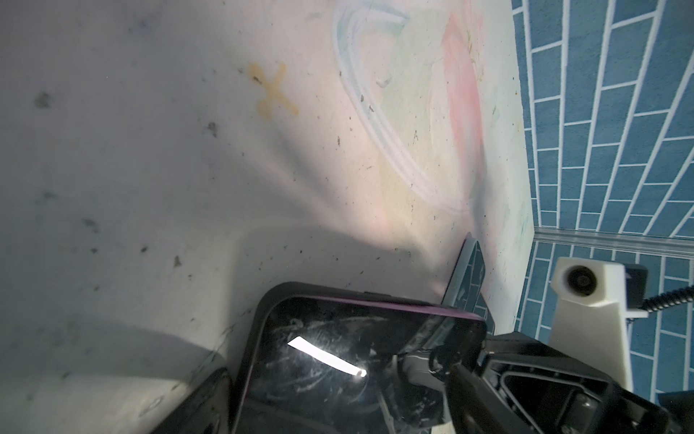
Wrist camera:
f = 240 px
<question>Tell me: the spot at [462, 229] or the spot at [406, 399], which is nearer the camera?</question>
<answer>spot at [406, 399]</answer>
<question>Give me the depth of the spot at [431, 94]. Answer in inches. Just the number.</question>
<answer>7.3</answer>
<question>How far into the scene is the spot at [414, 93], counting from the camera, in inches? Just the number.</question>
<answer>6.7</answer>
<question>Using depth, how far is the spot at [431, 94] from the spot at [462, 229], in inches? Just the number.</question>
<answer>5.7</answer>
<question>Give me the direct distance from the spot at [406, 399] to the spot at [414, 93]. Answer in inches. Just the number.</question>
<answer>7.3</answer>
